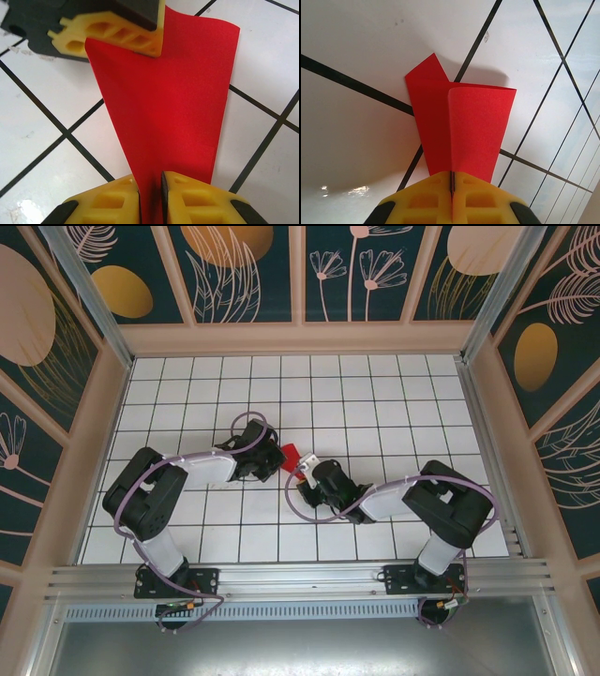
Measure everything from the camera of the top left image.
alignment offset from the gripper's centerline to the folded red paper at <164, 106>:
Right 7 mm, up 23 mm
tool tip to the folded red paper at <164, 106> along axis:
40 mm
